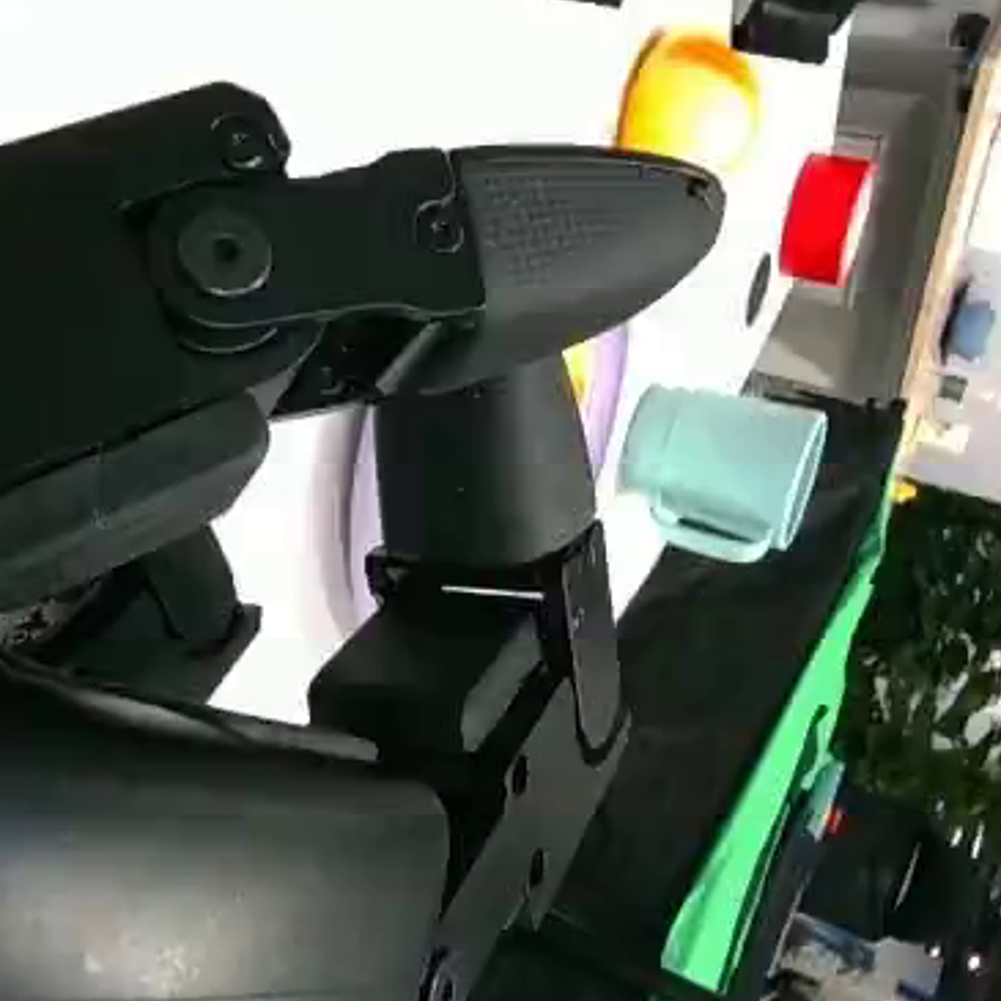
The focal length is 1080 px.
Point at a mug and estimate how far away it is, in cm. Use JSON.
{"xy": [722, 467], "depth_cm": 57.6}
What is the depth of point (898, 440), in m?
1.212
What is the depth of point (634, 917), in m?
0.900
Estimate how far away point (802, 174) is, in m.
0.795
